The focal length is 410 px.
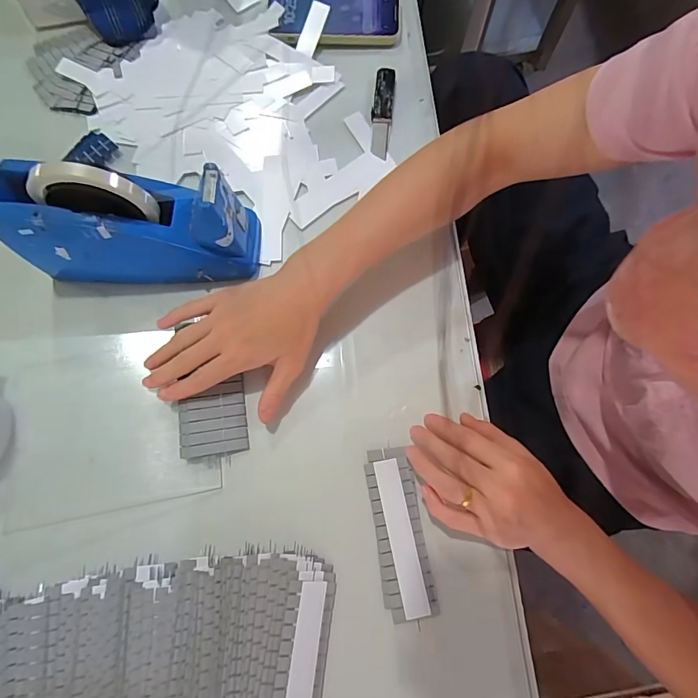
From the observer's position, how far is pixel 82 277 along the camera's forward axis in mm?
422

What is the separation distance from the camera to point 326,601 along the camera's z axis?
0.34 metres

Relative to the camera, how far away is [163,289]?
42.2 centimetres

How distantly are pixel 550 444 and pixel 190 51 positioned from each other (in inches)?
24.77

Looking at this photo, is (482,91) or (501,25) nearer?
(482,91)

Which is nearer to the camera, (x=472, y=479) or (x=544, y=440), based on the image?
(x=472, y=479)

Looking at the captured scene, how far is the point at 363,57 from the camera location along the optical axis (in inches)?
19.70

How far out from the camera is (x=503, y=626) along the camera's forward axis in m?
0.34

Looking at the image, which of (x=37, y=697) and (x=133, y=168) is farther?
(x=133, y=168)

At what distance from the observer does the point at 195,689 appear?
312 millimetres

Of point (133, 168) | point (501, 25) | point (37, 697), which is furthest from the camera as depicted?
point (501, 25)

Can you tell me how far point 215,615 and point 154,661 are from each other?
2.24 inches

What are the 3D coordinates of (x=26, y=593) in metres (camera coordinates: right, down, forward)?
(-0.267, 0.203, 0.341)

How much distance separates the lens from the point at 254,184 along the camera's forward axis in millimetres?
449

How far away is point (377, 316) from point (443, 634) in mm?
280

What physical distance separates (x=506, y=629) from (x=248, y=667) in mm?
206

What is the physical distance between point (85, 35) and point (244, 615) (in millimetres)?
664

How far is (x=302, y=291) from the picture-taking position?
1.135 ft

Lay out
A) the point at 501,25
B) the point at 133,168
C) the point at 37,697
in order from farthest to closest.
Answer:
the point at 501,25
the point at 133,168
the point at 37,697

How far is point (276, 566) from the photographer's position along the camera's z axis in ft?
1.11

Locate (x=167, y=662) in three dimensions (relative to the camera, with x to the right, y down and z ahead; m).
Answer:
(-0.142, 0.244, 0.321)

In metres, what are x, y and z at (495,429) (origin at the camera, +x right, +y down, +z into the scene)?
(0.128, 0.071, 0.360)

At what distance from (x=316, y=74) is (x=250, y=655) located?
585mm
